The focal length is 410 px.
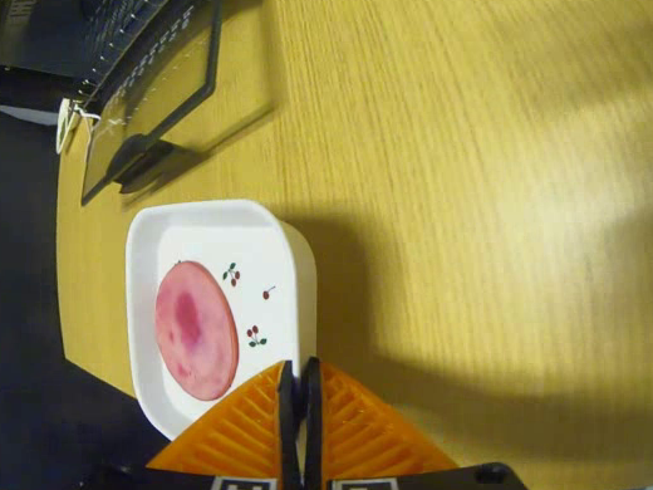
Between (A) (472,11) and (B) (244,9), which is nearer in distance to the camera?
(A) (472,11)

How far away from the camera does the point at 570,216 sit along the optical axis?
0.365 ft

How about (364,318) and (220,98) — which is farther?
(220,98)

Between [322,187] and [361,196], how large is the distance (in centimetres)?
2.3

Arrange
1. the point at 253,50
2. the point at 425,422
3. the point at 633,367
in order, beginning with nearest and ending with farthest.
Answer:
the point at 633,367 → the point at 425,422 → the point at 253,50

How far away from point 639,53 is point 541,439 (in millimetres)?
155

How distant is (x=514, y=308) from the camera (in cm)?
12.6

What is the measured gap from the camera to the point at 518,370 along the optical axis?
12.5cm

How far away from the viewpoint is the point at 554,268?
0.12m

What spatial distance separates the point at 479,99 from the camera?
0.13 metres

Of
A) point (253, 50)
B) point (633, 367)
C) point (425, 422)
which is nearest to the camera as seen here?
point (633, 367)

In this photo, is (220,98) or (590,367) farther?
(220,98)

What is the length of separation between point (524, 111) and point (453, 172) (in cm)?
3.6

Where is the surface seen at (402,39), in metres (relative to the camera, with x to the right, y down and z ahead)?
(0.033, -0.097, 0.147)

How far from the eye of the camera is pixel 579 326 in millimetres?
110

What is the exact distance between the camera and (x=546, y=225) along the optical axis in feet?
0.38

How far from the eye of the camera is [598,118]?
0.10 m

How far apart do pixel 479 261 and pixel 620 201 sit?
0.06 meters

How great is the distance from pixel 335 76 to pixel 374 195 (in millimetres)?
69

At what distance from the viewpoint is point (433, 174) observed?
145 millimetres

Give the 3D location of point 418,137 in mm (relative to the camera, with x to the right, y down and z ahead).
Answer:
(36, -46, 147)

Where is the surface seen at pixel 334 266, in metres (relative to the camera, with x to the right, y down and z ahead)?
(0.004, 0.011, 0.180)

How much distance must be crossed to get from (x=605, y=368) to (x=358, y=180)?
130mm
